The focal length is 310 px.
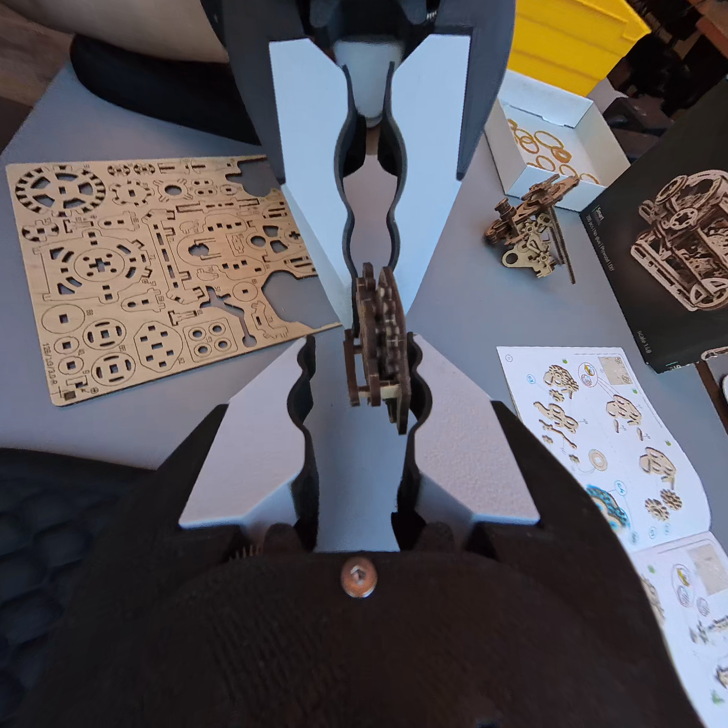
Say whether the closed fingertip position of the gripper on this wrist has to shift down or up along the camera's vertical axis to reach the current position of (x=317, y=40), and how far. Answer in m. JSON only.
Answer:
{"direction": "up", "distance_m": 0.095}

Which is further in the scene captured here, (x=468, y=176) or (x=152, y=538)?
(x=468, y=176)

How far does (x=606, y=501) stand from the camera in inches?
8.21

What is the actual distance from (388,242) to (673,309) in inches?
10.00

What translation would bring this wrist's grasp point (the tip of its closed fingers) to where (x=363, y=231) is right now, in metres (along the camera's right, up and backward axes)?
(0.001, 0.096, -0.097)

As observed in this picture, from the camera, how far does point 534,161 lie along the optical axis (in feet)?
1.219

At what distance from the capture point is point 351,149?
134mm

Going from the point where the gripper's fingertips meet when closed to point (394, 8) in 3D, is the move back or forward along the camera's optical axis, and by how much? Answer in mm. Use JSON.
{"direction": "back", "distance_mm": 55}

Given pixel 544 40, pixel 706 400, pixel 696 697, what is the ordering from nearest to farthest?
pixel 696 697 < pixel 706 400 < pixel 544 40

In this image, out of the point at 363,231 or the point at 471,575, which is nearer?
the point at 471,575

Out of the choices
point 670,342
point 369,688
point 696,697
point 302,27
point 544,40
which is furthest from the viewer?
point 544,40

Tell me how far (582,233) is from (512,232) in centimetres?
13.5

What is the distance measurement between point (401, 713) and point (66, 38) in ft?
6.757

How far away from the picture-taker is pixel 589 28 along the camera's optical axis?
1.125 ft

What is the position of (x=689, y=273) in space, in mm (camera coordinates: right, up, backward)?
(271, 75, -254)

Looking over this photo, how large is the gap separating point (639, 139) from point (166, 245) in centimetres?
62.4

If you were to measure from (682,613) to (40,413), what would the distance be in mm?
389

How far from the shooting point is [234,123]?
9.57 inches

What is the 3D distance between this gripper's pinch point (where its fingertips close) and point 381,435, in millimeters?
69

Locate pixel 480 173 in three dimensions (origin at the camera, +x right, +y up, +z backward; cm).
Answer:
(12.7, 20.6, -33.1)

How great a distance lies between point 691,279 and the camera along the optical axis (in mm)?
252

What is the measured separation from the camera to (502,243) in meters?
0.294

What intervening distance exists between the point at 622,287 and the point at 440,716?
0.385 meters

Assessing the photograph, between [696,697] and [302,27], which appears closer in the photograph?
[302,27]

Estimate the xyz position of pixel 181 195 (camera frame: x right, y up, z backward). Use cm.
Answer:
(-12.9, 11.9, -21.5)

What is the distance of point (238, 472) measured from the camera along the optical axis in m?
0.072

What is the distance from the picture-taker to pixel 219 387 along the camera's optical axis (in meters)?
0.174
